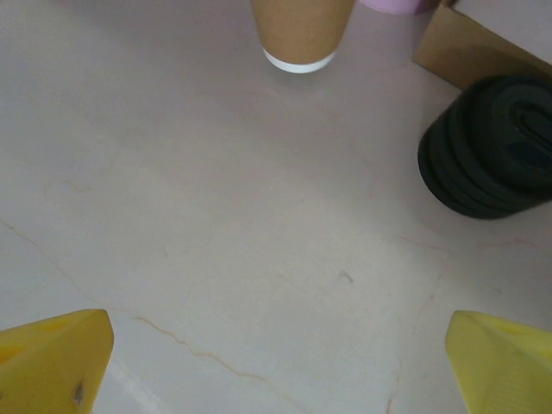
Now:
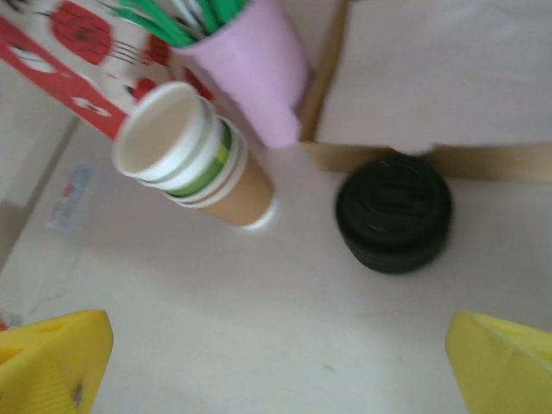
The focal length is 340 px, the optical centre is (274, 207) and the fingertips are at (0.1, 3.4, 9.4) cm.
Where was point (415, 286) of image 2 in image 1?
[475, 232]
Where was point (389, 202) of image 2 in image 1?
[533, 130]
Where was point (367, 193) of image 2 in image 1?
[518, 107]
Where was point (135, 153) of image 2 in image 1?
out of view
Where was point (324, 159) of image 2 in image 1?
[438, 48]
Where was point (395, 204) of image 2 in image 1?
[538, 136]
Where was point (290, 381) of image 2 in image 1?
[292, 272]
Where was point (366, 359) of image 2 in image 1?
[394, 282]
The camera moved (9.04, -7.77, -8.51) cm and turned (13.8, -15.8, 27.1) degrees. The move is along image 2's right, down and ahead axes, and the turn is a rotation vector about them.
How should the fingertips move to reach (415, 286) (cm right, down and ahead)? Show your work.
Match in image 1: (475, 232)
Lens distortion: small
With the camera's turn undone = (475, 232) rotated by (-13.8, 15.8, -27.1) degrees = (639, 183)
Shift in x = 639 - 415 = 224 px
Pixels from centre = 639 - 274 = 365 px
Depth = (focal length × move right - pixels from centre × move ahead) / shift = (340 × 9.04 - 365 × (-8.51)) / 224 = (3073.6 - (-3106.15)) / 224 = 6179.75 / 224 = 27.6 cm
Right of the camera = (x - centre x) × depth / focal length = (415 - 274) × 27.6 / 340 = 11.4 cm
Down from the camera = (y - centre y) × depth / focal length = (286 - 207) × 27.6 / 340 = 6.4 cm
From the fingertips = (right, down, depth) - fingertips = (11.4, 6.4, 27.6) - (0.1, 3.4, 9.4) = (11.3, 3.0, 18.2) cm
Between the fingers? no
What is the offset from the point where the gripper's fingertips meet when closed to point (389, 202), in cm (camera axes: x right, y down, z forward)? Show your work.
Match in image 1: (533, 130)
Lens distortion: small
With the camera's turn undone = (533, 130) rotated by (-13.8, 15.8, -27.1) degrees = (625, 48)
Shift in x = 625 - 389 = 236 px
Pixels from centre = 625 - 274 = 351 px
Depth = (focal length × move right - pixels from centre × move ahead) / shift = (340 × 9.04 - 351 × (-8.51)) / 236 = (3073.6 - (-2987.01)) / 236 = 6060.61 / 236 = 25.7 cm
Right of the camera = (x - centre x) × depth / focal length = (389 - 274) × 25.7 / 340 = 8.7 cm
Down from the camera = (y - centre y) × depth / focal length = (202 - 207) × 25.7 / 340 = -0.4 cm
From the fingertips = (right, down, depth) - fingertips = (8.7, -0.4, 25.7) - (0.1, 3.4, 9.4) = (8.6, -3.8, 16.3) cm
Between the fingers? no
